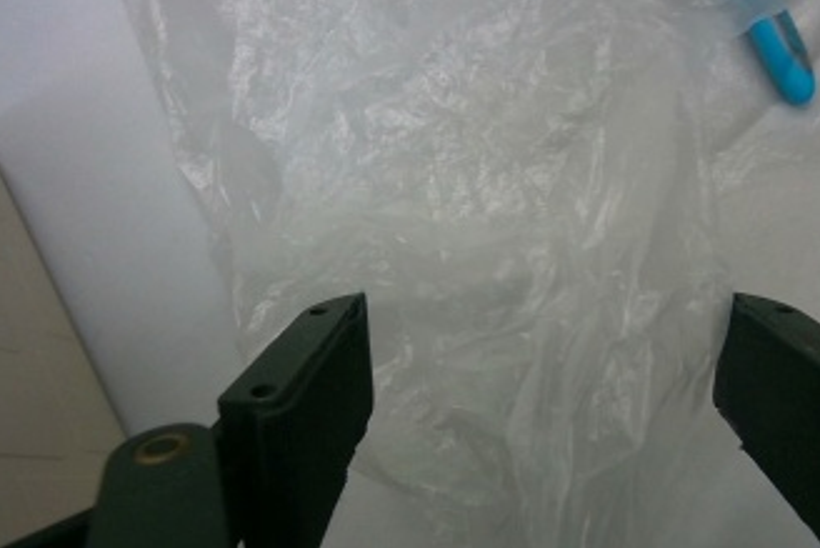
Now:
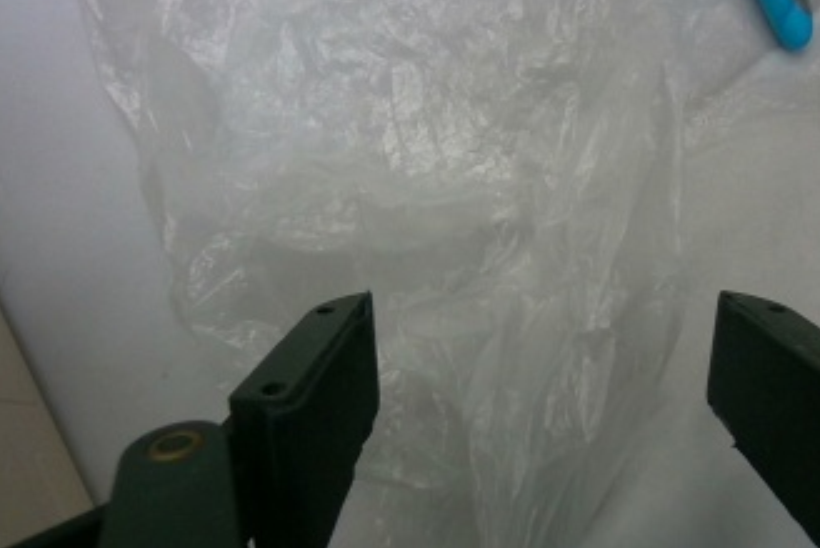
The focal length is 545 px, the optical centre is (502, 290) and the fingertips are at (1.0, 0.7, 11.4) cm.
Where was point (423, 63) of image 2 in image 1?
[460, 121]
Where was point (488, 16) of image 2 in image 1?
[517, 73]
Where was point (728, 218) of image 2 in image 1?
[746, 263]
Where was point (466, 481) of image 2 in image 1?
[515, 500]
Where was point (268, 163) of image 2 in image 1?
[324, 223]
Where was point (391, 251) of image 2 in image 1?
[434, 295]
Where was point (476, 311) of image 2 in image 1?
[519, 344]
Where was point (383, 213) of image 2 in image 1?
[426, 260]
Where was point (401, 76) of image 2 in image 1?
[440, 134]
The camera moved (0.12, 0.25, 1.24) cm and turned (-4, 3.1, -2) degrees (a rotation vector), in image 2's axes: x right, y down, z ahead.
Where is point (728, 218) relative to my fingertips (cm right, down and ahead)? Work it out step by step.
Match in image 1: (746, 263)
Lens distortion: small
Corrected for the turn = (746, 263) rotated by (4, -3.1, 2) degrees = (714, 234)
Shift in y = 234 - 218 = 16 px
Pixels from centre = 234 - 290 = -56 px
Depth = (focal length * move down - pixels from centre * move ahead) / shift = (545 * 0.25 - (-56) * 1.24) / 16 = (136.25 - (-69.44)) / 16 = 205.69 / 16 = 12.9 cm
Right of the camera = (x - centre x) * depth / focal length = (728 - 502) * 12.9 / 545 = 5.3 cm
Down from the camera = (y - centre y) * depth / focal length = (218 - 290) * 12.9 / 545 = -1.7 cm
From the fingertips = (right, down, depth) - fingertips = (5.3, -1.7, 12.9) - (1.0, 0.7, 11.4) = (4.3, -2.4, 1.5) cm
Would the fingertips close on that exact spot? no
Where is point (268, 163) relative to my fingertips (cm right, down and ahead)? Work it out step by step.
Match in image 1: (324, 223)
Lens distortion: small
Corrected for the turn = (324, 223) rotated by (4, -3.1, 2) degrees = (292, 175)
Shift in x = 292 - 268 = 24 px
Pixels from centre = 292 - 502 = -210 px
Depth = (focal length * move right - pixels from centre * move ahead) / shift = (545 * 0.12 - (-210) * 1.24) / 24 = (65.4 - (-260.4)) / 24 = 325.8 / 24 = 13.6 cm
Right of the camera = (x - centre x) * depth / focal length = (268 - 502) * 13.6 / 545 = -5.8 cm
Down from the camera = (y - centre y) * depth / focal length = (163 - 290) * 13.6 / 545 = -3.2 cm
From the fingertips = (right, down, depth) - fingertips = (-5.8, -3.2, 13.6) - (1.0, 0.7, 11.4) = (-6.8, -3.9, 2.2) cm
Would the fingertips close on that exact spot? no
